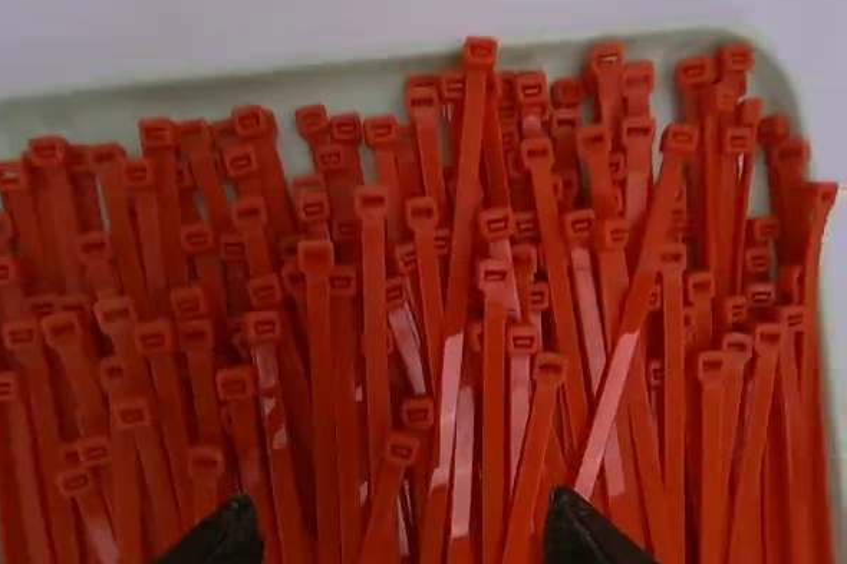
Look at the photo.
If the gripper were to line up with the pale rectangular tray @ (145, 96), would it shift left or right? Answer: Left
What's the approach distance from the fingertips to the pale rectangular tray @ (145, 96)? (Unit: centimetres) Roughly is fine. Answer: 10 centimetres
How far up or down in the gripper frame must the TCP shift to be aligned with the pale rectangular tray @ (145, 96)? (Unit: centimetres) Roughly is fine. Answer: Up 6 centimetres
